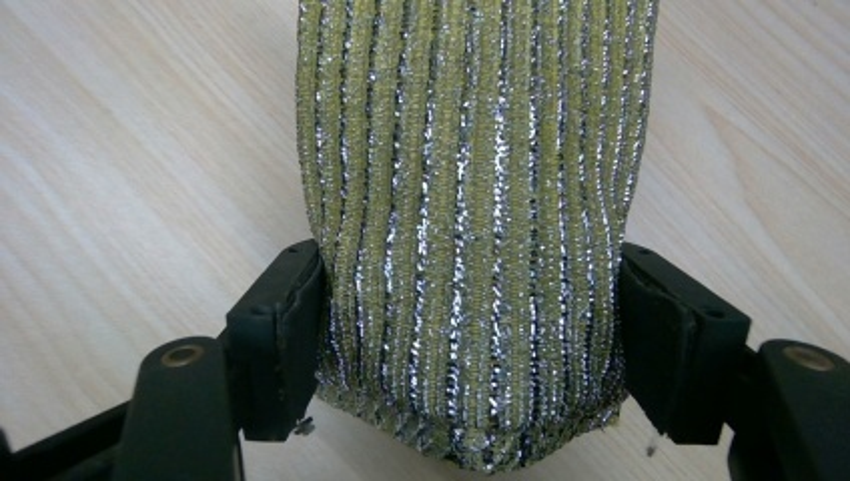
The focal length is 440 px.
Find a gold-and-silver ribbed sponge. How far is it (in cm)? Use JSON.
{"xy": [474, 101], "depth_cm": 7.1}
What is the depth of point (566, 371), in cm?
7.5
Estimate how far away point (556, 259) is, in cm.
7.3
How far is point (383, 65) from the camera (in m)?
0.07
